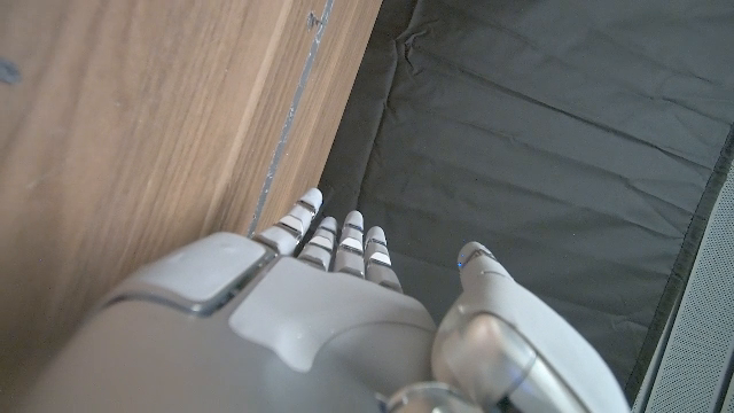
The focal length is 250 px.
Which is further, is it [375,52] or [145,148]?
[375,52]

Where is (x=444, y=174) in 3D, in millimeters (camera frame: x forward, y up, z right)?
(558, 82, 159)

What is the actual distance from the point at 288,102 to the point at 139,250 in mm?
178

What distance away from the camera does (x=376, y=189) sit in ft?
1.816

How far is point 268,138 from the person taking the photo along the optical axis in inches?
9.63

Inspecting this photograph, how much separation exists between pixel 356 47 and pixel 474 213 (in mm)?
391

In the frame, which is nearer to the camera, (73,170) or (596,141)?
(73,170)

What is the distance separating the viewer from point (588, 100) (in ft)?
1.842

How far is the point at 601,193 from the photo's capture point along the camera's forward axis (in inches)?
22.68

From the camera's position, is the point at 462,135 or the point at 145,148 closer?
the point at 145,148

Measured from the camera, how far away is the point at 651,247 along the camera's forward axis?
23.30 inches

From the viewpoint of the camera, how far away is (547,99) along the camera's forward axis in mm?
557

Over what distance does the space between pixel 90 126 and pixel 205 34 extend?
0.230 ft

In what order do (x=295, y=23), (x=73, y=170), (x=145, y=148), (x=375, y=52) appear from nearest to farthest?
(x=73, y=170), (x=145, y=148), (x=295, y=23), (x=375, y=52)

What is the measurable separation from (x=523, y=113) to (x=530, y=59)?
0.349 ft

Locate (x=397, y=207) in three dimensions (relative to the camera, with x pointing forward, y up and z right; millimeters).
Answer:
(558, 17, 56)

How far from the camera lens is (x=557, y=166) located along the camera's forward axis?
1.862ft

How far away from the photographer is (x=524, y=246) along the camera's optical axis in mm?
578

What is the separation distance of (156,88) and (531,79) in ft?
2.169

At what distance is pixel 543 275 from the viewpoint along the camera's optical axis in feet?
1.921

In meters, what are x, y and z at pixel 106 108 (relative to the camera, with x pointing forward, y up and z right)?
(0.099, 0.039, -0.103)

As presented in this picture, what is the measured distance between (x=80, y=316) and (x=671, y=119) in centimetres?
95.6

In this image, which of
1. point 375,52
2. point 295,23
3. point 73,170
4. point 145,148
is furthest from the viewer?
point 375,52
